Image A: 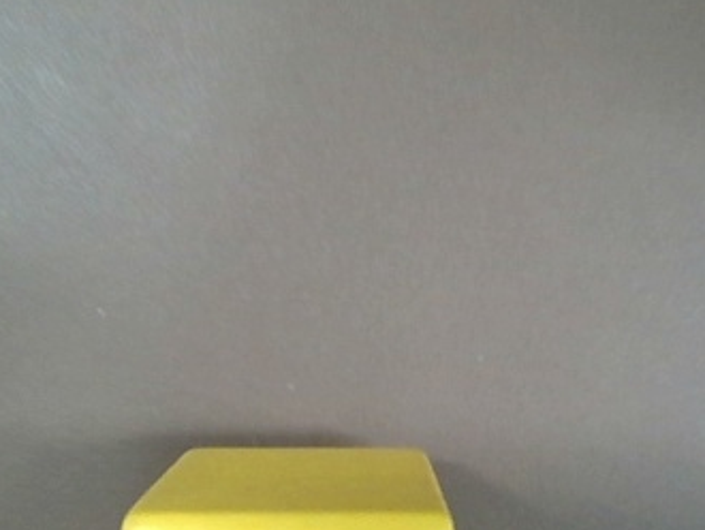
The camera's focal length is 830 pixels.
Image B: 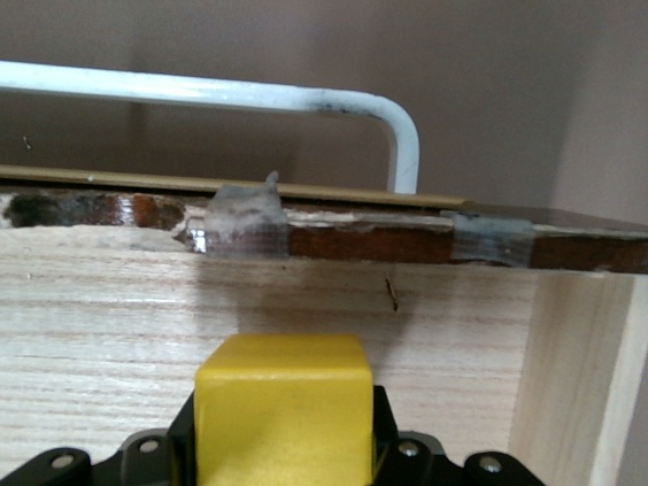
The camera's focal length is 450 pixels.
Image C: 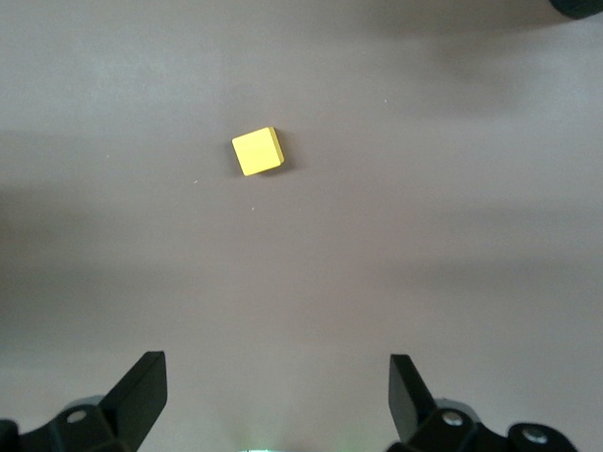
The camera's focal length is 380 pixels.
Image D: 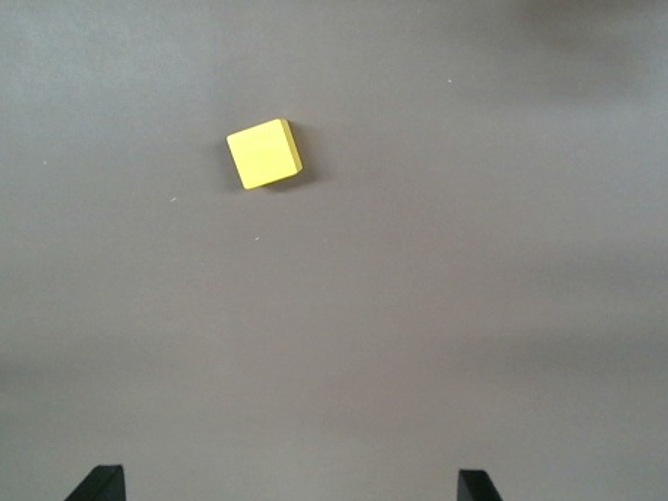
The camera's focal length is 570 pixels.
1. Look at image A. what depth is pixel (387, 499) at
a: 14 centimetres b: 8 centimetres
a
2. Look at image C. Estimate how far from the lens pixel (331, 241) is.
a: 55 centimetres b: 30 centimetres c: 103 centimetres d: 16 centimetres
a
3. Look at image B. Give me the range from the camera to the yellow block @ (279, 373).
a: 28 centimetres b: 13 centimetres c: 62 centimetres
b
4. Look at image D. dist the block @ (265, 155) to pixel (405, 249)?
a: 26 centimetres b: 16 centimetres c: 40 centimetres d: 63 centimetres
b
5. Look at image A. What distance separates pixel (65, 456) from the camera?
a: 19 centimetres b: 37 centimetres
a
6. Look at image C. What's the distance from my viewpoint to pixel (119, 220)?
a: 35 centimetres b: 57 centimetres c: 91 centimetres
b
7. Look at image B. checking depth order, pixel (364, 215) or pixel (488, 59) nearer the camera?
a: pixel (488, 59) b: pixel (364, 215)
b
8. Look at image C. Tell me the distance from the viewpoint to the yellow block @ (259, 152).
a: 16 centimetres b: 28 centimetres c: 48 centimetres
c
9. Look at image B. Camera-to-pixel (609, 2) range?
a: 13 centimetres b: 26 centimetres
b
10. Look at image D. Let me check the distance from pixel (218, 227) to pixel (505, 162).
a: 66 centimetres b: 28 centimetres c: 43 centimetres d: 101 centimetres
b
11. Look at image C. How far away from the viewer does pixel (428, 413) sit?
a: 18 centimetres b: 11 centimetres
b
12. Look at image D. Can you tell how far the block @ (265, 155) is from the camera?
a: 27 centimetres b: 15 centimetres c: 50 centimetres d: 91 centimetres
c
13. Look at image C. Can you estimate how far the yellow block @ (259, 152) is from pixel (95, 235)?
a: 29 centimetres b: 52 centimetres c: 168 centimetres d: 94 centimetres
a
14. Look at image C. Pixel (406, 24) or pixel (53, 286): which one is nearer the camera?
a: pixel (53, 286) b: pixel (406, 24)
b
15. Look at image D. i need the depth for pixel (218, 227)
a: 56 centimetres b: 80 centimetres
a
